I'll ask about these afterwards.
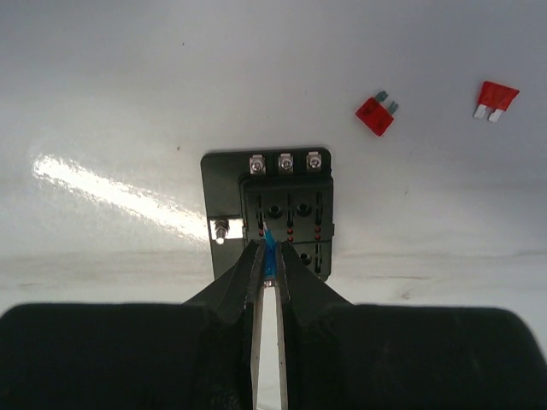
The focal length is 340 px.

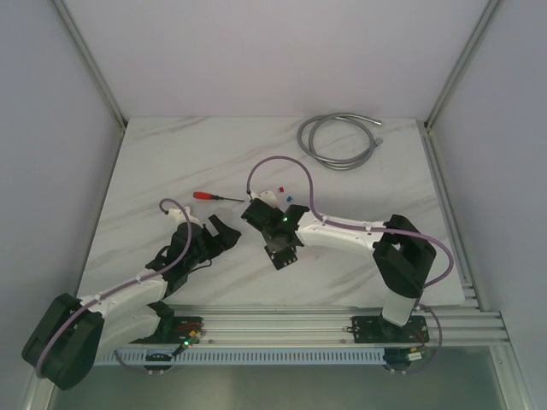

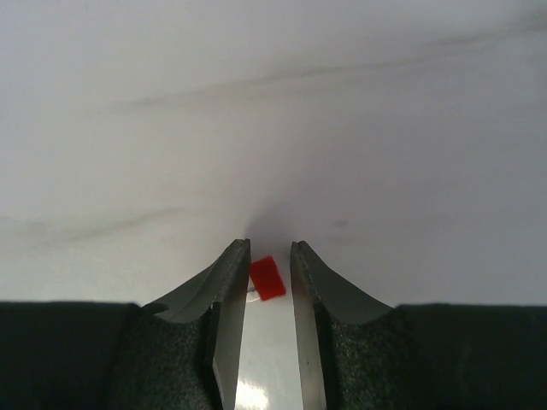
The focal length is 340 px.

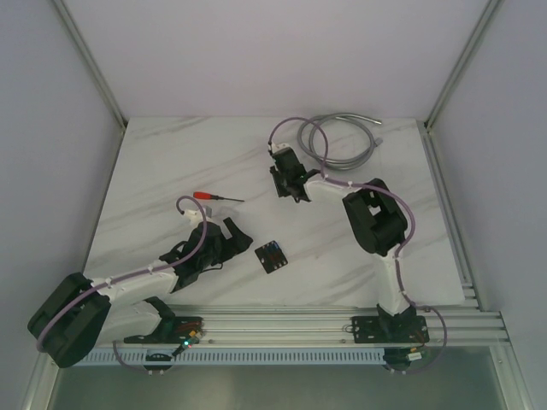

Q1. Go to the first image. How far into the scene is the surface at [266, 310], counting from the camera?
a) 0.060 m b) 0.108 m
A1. b)

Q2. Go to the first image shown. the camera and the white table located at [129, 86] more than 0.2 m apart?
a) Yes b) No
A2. b)

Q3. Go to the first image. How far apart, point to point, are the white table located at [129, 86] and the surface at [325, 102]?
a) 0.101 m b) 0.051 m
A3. a)

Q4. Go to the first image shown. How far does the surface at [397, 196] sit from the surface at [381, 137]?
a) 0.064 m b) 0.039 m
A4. b)

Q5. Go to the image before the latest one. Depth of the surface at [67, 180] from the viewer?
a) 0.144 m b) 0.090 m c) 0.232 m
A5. a)

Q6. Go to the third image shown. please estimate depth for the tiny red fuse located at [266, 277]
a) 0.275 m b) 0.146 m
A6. b)

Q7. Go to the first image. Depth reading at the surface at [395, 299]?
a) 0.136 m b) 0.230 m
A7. b)

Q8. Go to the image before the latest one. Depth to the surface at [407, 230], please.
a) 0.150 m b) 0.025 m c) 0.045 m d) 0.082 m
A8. a)

